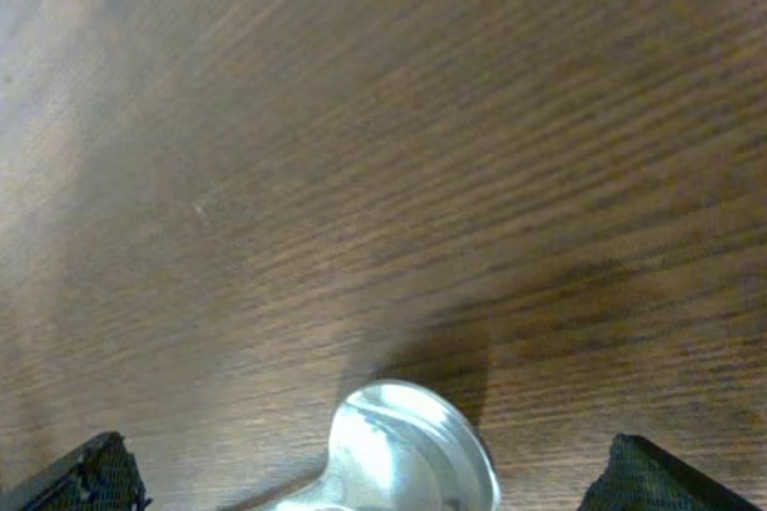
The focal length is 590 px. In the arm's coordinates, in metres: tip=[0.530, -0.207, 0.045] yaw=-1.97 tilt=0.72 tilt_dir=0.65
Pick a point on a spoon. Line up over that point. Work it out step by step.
Spoon: at (409, 475)
Where the gripper would land: (488, 391)
Gap right in the picture ≈ -0.013 m
Gap up in the picture ≈ -0.020 m
Picture right, in the arm's axes = (cos(yaw), sin(yaw)) = (cos(-1.97), sin(-1.97)) = (-0.389, -0.921)
Picture up, in the arm's axes = (-sin(yaw), cos(yaw)) = (0.921, -0.389)
Move = gap right × picture right + gap up × picture up = -0.013 × (-0.389, -0.921) + (-0.020) × (0.921, -0.389) = (-0.013, 0.020) m
New position = tip + move = (0.530, -0.207) + (-0.013, 0.020) = (0.517, -0.187) m
Distance to move = √((-0.013)² + 0.020²) = 0.024 m
Lined up to begin with (within 0.02 m)? 0.024 ≥ 0.02, so no
